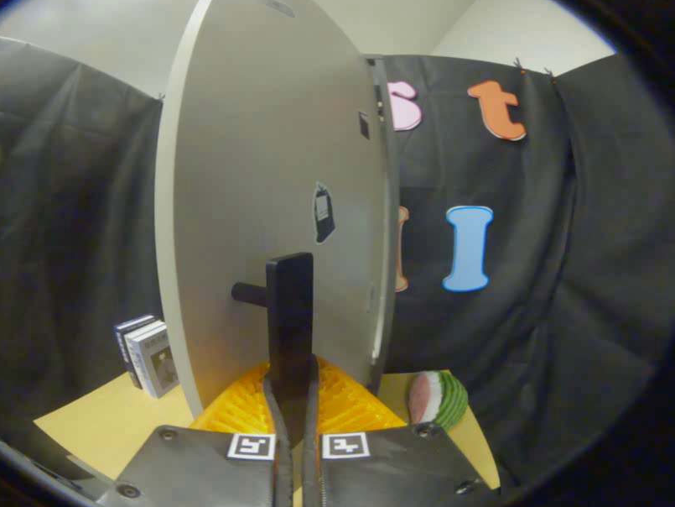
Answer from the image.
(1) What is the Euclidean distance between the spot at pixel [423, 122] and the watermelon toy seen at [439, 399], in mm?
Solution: The distance from the spot at pixel [423, 122] to the watermelon toy seen at [439, 399] is 933 mm.
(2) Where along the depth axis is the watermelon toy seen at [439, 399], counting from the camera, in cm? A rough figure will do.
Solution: The range from the camera to the watermelon toy seen at [439, 399] is 61 cm.
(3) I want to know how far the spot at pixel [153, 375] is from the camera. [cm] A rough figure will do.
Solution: Looking through the camera, the spot at pixel [153, 375] is about 58 cm away.
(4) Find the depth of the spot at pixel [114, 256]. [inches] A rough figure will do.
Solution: The spot at pixel [114, 256] lies at roughly 30 in from the camera.
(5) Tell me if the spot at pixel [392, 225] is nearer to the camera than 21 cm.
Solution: No.
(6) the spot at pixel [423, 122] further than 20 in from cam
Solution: Yes.
